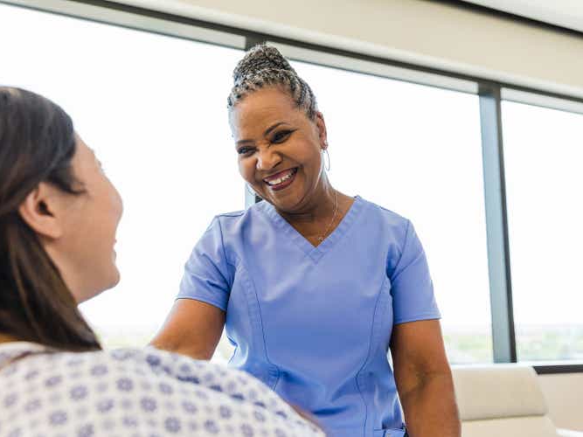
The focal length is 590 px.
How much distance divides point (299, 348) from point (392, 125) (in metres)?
2.19

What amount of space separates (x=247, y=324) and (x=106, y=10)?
73.8 inches

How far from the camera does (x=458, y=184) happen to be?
337cm

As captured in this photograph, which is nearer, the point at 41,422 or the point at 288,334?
the point at 41,422

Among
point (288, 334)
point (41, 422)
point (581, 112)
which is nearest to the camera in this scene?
point (41, 422)

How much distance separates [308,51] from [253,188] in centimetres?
183

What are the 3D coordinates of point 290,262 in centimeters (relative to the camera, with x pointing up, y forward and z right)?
(-9, 126, 0)

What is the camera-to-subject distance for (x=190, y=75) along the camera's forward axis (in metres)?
2.70

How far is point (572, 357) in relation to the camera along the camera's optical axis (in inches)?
140

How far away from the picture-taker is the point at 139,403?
1.69 feet

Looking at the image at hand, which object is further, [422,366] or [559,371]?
[559,371]

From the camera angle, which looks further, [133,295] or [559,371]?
[559,371]

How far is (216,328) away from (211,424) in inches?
27.3

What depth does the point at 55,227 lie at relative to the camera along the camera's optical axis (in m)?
0.61

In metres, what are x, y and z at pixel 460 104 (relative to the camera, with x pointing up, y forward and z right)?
(0.68, 3.52, 1.01)

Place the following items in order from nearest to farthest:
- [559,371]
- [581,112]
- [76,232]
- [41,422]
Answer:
[41,422] < [76,232] < [559,371] < [581,112]

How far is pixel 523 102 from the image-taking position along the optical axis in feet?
12.1

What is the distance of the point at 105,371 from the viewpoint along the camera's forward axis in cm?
52

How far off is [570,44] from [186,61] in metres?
2.38

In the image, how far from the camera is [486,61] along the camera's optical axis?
3.34 m

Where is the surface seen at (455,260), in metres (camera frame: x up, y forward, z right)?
(-0.24, 3.29, 0.92)

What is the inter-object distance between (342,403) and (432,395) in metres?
0.19

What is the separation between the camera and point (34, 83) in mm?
2331
